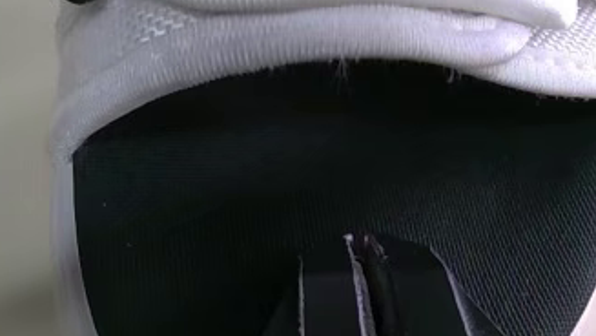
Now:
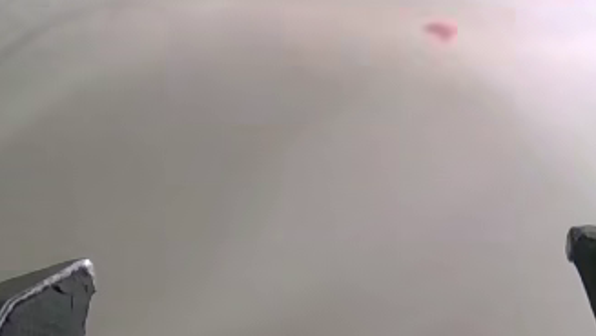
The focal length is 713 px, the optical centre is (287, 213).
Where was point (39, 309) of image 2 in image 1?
on the gripper
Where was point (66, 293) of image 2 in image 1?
on the gripper
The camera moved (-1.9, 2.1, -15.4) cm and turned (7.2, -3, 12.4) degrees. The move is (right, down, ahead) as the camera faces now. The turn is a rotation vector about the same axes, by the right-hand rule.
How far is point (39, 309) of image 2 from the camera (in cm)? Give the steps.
Match in image 1: it moves with the camera, so can't triangulate
Depth by eye: about 8.5 cm
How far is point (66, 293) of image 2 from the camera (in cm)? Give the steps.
Match in image 1: it moves with the camera, so can't triangulate
Depth by eye: about 9.6 cm
